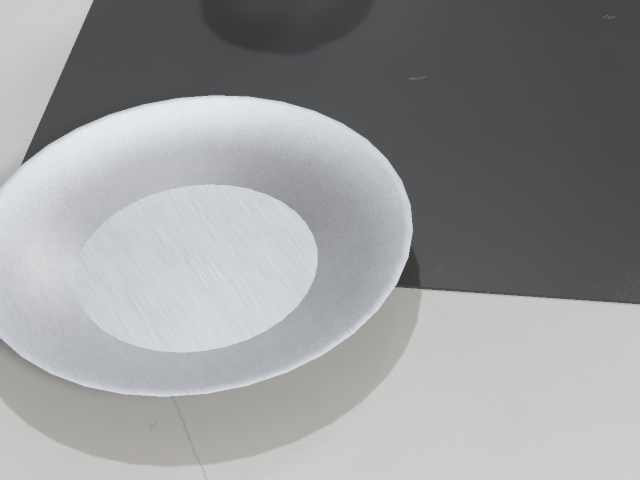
<question>Along the viewing direction, how far away is the plate at 197,245, in cm? No need to be exact.</question>
<answer>67cm from the camera.</answer>
<question>Roughly how far is the plate at 197,245 from the point at 189,175 in the actual scene, in cm? No need to be exact.</question>
<answer>Straight line: 3cm.</answer>
<question>How far are the point at 549,433 and the point at 575,133 from each other, in cm? No need to be exact.</question>
<answer>They're about 14cm apart.</answer>
<question>Tell me the distance from the viewpoint to the point at 402,250. Measure in cm. No need to be exact.</question>
<answer>The depth is 64cm.</answer>
<question>How far does the point at 332,265 lie from the point of view of this shot, in cm? No need to be exact.</question>
<answer>That's 65cm.</answer>
<question>Where along the depth axis is the point at 549,433, counting from the camera, in cm? No need to be exact.</question>
<answer>Somewhere near 60cm.</answer>
